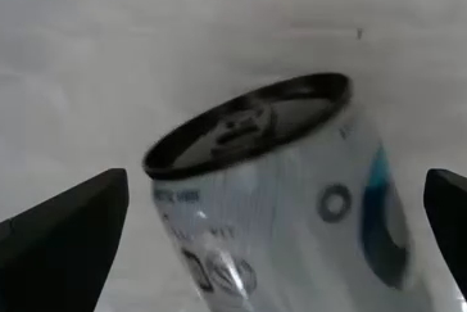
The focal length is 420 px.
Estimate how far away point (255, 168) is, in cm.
7.8
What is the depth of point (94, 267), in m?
0.087
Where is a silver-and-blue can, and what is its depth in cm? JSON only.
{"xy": [284, 198], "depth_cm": 8.0}
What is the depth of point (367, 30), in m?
0.121
